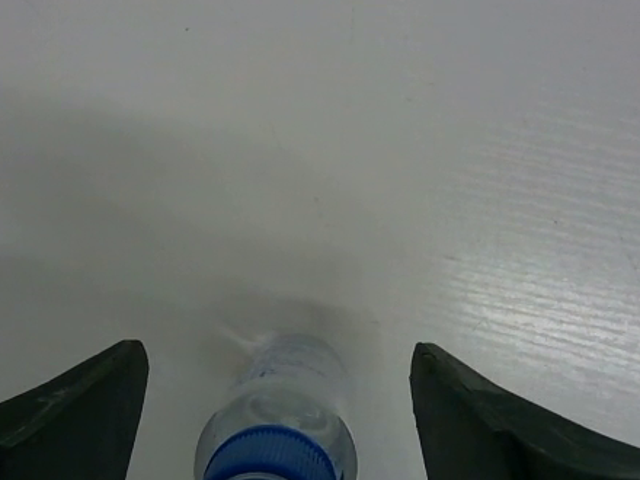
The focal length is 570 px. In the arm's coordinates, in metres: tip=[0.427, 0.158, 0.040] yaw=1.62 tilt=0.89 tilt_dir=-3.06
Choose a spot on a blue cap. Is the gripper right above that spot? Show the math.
Blue cap: at (272, 450)
Spot straight below the gripper: (282, 345)
Error right in the picture ≈ 0.005 m
Error up in the picture ≈ -0.010 m
Picture right, in the arm's axes = (cos(yaw), sin(yaw)) = (cos(1.62), sin(1.62)) = (-0.049, 0.999)
Picture up, in the arm's axes = (-sin(yaw), cos(yaw)) = (-0.999, -0.049)
Move = error right × picture right + error up × picture up = 0.005 × (-0.049, 0.999) + (-0.010) × (-0.999, -0.049) = (0.010, 0.005) m
Target = tip + move = (0.427, 0.158) + (0.010, 0.005) = (0.437, 0.163) m
Length of the move = √(0.010² + 0.005²) = 0.011 m
Lined up (within 0.02 m)? 0.011 < 0.02, so yes
